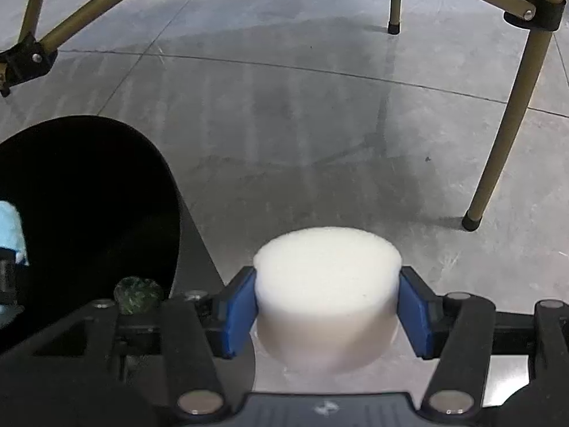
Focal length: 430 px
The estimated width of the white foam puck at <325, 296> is 4 centimetres.
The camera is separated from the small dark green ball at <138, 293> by 41 centimetres.
